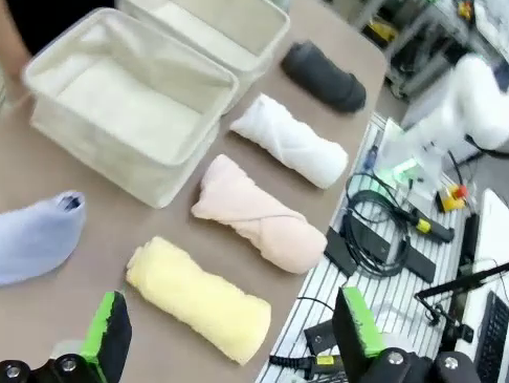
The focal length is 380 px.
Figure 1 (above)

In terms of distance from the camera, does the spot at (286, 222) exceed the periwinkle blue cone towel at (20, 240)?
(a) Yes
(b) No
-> a
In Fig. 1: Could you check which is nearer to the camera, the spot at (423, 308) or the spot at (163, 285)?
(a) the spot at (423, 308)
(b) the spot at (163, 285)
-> b
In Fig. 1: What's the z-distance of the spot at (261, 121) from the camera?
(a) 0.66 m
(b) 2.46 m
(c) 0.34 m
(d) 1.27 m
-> a
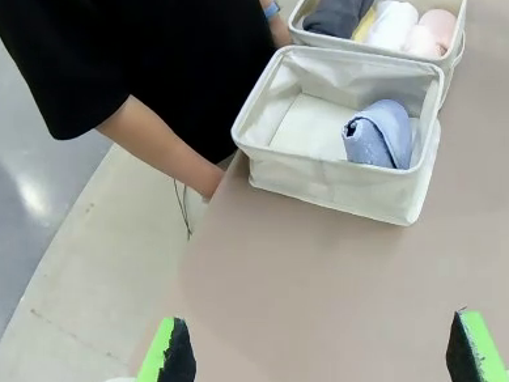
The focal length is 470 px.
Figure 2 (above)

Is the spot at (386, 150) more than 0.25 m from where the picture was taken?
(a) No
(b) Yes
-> b
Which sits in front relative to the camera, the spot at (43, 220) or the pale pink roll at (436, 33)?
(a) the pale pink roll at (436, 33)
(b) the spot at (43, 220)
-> a
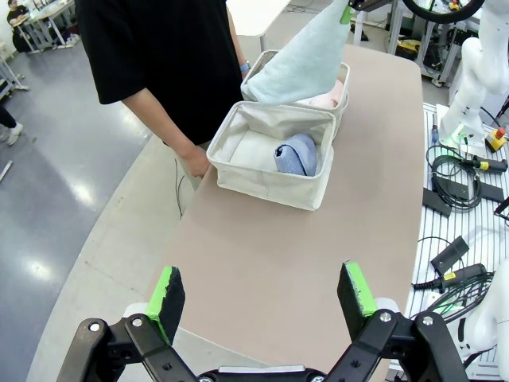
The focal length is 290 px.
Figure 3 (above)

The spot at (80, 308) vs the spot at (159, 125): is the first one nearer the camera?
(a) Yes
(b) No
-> b
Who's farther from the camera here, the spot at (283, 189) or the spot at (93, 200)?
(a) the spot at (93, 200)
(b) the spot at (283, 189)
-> a
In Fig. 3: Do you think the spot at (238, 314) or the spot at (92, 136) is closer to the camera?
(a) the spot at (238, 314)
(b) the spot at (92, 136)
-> a
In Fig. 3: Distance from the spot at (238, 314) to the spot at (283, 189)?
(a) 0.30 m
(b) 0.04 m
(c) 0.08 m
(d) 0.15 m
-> a
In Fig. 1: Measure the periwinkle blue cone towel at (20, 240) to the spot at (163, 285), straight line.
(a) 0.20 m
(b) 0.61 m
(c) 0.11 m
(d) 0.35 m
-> a
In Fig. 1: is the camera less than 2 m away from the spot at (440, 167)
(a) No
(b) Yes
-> b
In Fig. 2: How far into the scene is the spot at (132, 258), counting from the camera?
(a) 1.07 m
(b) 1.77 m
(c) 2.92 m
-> b
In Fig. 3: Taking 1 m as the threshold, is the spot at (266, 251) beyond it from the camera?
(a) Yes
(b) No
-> b
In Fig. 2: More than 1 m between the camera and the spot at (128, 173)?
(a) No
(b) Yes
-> b
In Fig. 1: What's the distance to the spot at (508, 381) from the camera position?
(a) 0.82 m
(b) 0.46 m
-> a
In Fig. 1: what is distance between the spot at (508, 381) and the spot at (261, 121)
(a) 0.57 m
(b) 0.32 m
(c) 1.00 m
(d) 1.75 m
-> c
